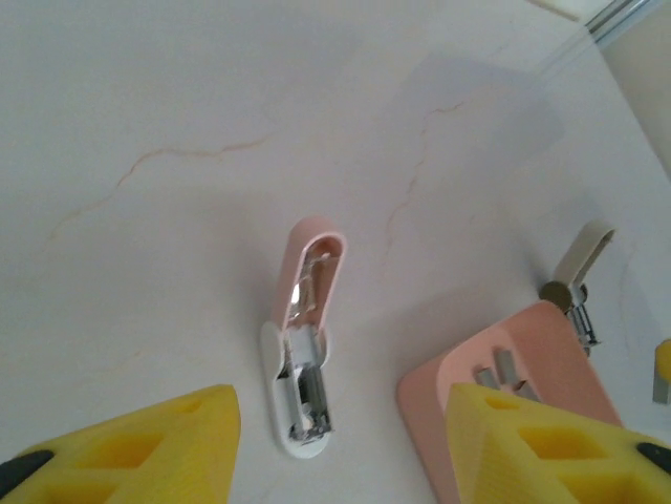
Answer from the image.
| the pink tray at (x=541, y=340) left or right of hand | Right |
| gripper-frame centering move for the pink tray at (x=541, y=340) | 14.0 cm right, then 10.7 cm down |
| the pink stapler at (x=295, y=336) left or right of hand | Left |
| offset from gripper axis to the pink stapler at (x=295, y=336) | 2.2 cm left, then 5.2 cm down |
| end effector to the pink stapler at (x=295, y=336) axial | 9.3 cm |
